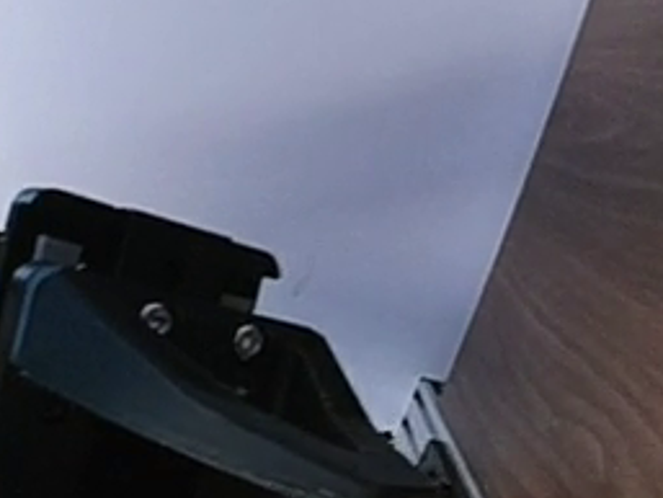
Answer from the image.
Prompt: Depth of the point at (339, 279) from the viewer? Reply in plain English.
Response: The camera is 79.5 centimetres from the point at (339, 279).

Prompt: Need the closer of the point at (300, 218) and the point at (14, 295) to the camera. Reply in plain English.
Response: I'd say the point at (14, 295).

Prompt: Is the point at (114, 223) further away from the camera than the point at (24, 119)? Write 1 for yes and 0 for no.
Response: 0

